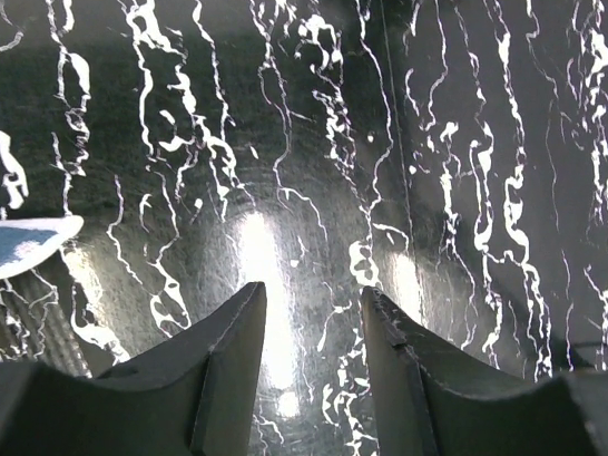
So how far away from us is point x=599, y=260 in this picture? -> It's roughly 461 millimetres from the lens.
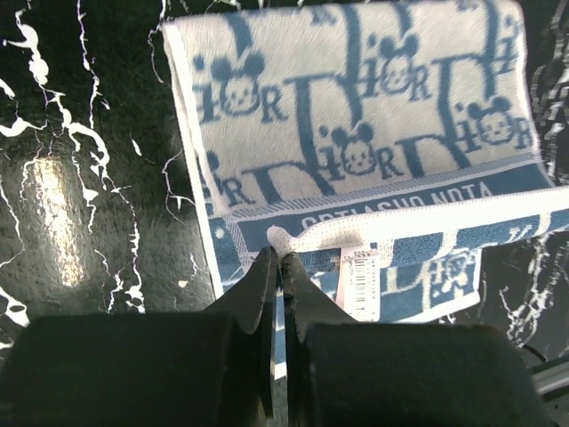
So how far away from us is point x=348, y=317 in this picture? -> It's roughly 79 millimetres from the lens.
